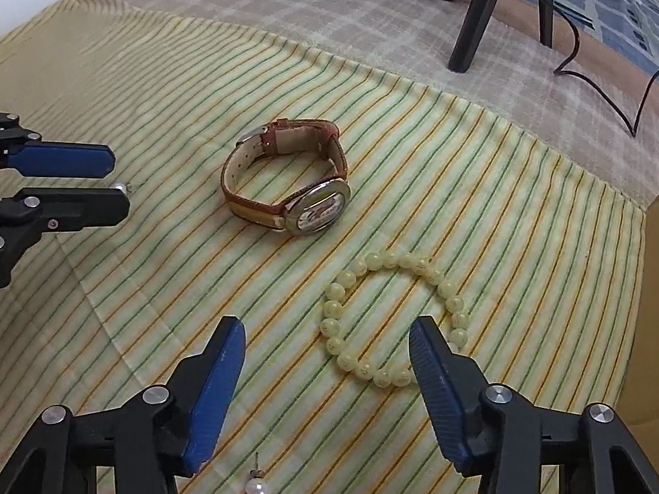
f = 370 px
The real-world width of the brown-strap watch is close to 0.06m.
